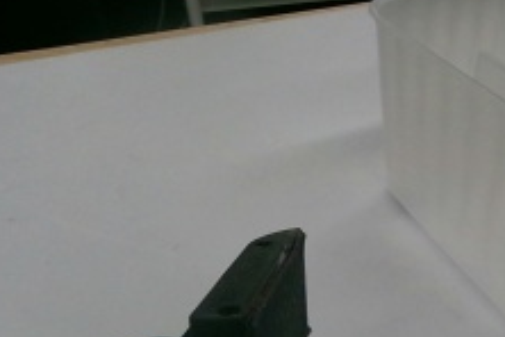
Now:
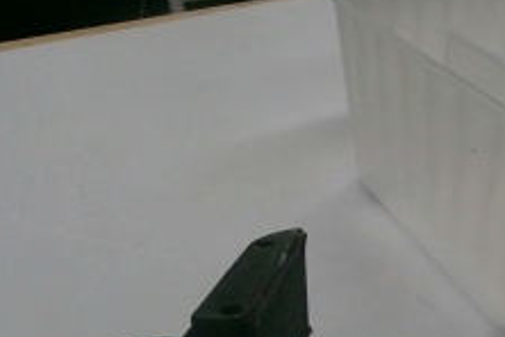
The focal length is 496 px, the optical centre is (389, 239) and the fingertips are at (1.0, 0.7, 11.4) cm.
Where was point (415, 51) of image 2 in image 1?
[453, 68]
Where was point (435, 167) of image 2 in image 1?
[470, 181]
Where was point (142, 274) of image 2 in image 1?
[179, 277]
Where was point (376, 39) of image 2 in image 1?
[416, 57]
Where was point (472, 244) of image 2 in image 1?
[503, 257]
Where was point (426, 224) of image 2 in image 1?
[456, 236]
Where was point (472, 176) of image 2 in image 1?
out of view
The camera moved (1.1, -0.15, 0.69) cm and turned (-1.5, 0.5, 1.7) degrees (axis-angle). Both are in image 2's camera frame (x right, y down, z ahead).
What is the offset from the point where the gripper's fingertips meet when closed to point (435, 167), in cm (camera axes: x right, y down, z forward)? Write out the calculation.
Match in image 1: (470, 181)
Lens distortion: small
With the camera's turn undone = (470, 181) rotated by (1.5, -0.5, -1.7) degrees = (464, 166)
Parallax in x = 464 - 435 = 29 px
Pixels from centre = 464 - 389 = 75 px
Depth = (focal length × move right - pixels from centre × move ahead) / parallax = (496 × 1.1 - 75 × 0.69) / 29 = (545.6 - 51.75) / 29 = 493.85 / 29 = 17.0 cm
Right of the camera = (x - centre x) × depth / focal length = (435 - 389) × 17.0 / 496 = 1.6 cm
Down from the camera = (y - centre y) × depth / focal length = (167 - 239) × 17.0 / 496 = -2.5 cm
From the fingertips = (right, down, depth) - fingertips = (1.6, -2.5, 17.0) - (1.0, 0.7, 11.4) = (0.6, -3.2, 5.6) cm
Between the fingers? no
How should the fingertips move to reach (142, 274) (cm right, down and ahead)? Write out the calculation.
Match in image 1: (179, 277)
Lens distortion: small
With the camera's turn undone = (179, 277) rotated by (1.5, -0.5, -1.7) degrees = (175, 270)
Parallax in x = 175 - 142 = 33 px
Pixels from centre = 175 - 389 = -214 px
Depth = (focal length × move right - pixels from centre × move ahead) / parallax = (496 × 1.1 - (-214) × 0.69) / 33 = (545.6 - (-147.66)) / 33 = 693.26 / 33 = 21.0 cm
Right of the camera = (x - centre x) × depth / focal length = (142 - 389) × 21.0 / 496 = -10.5 cm
Down from the camera = (y - centre y) × depth / focal length = (274 - 239) × 21.0 / 496 = 1.5 cm
From the fingertips = (right, down, depth) - fingertips = (-10.5, 1.5, 21.0) - (1.0, 0.7, 11.4) = (-11.5, 0.8, 9.6) cm
Between the fingers? no
